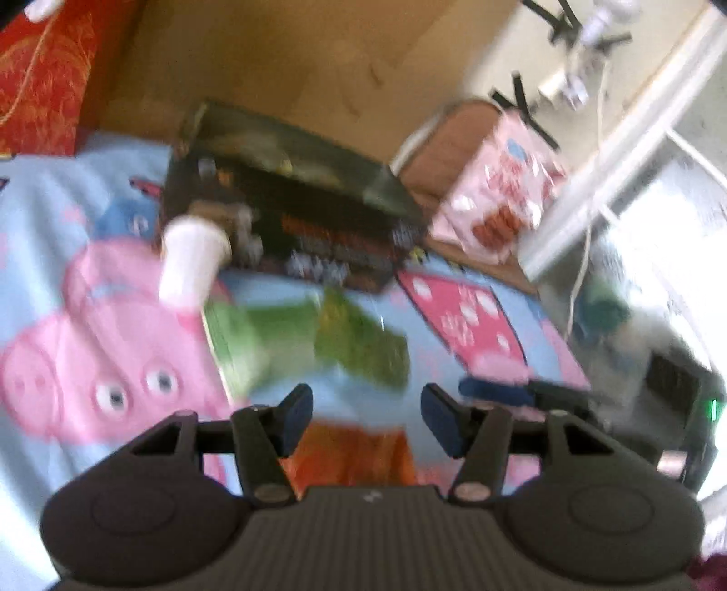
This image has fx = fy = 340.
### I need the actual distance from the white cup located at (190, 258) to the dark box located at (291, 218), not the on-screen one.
It's about 0.071 metres.

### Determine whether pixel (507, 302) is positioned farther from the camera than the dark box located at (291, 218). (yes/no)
yes

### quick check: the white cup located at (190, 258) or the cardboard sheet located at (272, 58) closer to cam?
The closer one is the white cup.

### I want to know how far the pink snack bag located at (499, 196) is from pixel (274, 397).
I'd say 0.423 metres.

